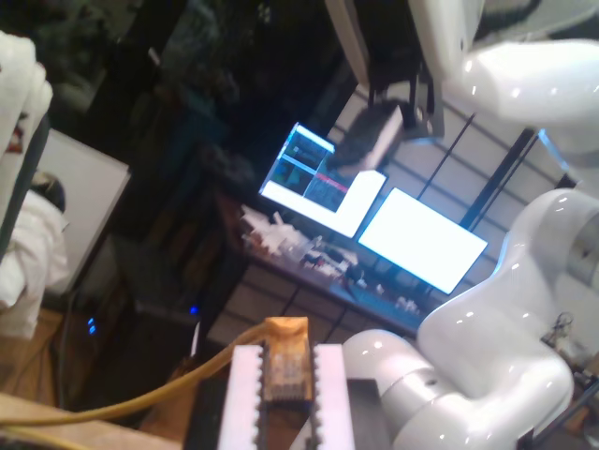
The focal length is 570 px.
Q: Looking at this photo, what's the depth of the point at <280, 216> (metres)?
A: ~2.16 m
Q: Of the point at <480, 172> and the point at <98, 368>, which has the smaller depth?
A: The point at <98, 368>
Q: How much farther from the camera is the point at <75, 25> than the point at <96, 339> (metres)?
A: ~0.68 m
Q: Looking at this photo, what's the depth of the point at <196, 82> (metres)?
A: ~2.78 m
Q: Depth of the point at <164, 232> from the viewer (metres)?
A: ~2.66 m
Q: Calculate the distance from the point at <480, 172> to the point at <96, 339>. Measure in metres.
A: ~2.21 m
